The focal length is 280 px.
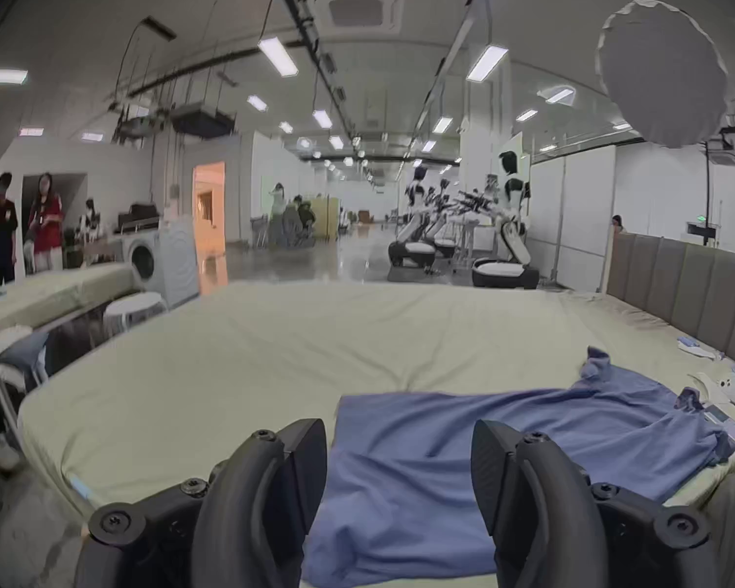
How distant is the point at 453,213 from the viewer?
4.893m

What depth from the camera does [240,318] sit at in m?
0.807

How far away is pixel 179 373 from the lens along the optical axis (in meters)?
0.492

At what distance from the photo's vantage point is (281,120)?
7.021 metres

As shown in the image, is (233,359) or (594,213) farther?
(594,213)

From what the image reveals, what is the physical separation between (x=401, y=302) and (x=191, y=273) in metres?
2.586

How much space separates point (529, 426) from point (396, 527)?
24.7 cm

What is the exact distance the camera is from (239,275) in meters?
4.062

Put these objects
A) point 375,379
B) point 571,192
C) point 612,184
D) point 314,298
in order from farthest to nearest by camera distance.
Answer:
1. point 571,192
2. point 612,184
3. point 314,298
4. point 375,379

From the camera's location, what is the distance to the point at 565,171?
281.7 cm

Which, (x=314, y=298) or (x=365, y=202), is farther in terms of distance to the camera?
(x=365, y=202)

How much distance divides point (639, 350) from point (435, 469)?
72.0cm

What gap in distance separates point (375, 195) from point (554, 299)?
724.6 centimetres

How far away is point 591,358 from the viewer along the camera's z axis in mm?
475

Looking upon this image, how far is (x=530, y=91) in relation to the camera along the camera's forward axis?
5431 millimetres

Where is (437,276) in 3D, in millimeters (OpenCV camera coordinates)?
(942, -236, 3672)

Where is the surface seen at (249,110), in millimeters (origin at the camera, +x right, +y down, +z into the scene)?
(-3502, -5236, 6488)

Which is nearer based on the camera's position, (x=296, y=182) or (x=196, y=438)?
(x=196, y=438)

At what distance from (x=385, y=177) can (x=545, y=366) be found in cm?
804.6

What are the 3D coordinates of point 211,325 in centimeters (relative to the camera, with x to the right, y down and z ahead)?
(-46.5, 9.0, 74.8)

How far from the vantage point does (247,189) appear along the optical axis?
261.56 inches

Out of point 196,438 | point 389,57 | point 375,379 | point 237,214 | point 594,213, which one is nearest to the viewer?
point 196,438

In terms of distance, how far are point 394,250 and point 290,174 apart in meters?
5.090
